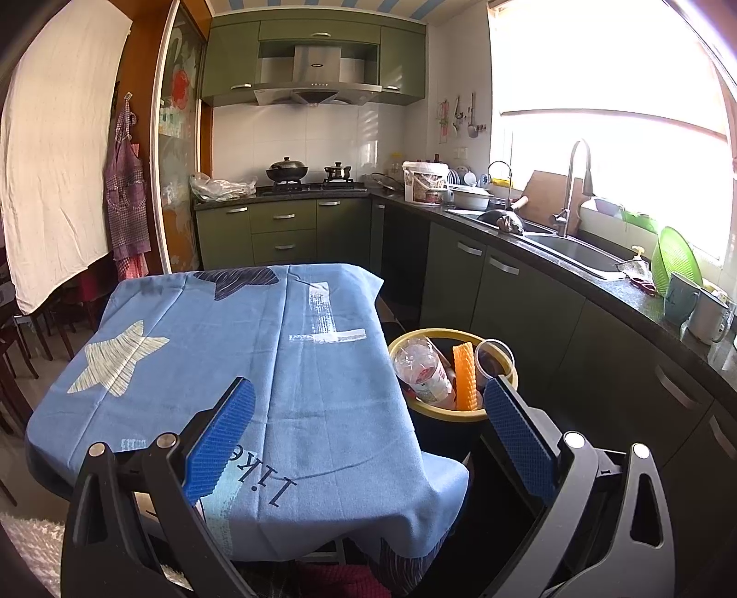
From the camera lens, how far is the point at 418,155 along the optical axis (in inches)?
82.56

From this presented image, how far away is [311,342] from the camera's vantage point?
0.420 metres

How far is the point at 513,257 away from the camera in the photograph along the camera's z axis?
28.72 inches

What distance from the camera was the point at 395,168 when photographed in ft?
7.668

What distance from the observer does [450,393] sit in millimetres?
387

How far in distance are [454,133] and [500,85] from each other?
0.547 m

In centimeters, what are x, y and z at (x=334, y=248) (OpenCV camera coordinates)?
(-23.4, -40.5, 205.8)

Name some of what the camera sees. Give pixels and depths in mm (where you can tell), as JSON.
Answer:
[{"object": "dark counter", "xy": [599, 285], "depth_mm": 467}, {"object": "sink", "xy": [578, 253], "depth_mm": 845}, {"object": "orange foam sleeve", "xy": [464, 375], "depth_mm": 400}, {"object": "crushed clear plastic bottle", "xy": [422, 368]}, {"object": "yellow-rimmed trash bin", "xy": [438, 412], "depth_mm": 352}]

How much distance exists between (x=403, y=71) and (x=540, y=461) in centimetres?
249.2

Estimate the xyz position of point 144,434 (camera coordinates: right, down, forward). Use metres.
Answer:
(-0.259, 0.154, 0.229)

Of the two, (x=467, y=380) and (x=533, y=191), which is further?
(x=533, y=191)

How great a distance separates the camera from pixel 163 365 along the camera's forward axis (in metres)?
0.342

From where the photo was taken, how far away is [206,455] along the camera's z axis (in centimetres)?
6.8

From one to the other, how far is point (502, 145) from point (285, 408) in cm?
181.5

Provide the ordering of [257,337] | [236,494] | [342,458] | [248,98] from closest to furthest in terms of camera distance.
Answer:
1. [236,494]
2. [342,458]
3. [257,337]
4. [248,98]

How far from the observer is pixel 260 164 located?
6.782 feet

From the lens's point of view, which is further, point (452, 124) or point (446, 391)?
point (452, 124)

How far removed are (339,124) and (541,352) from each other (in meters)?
2.331
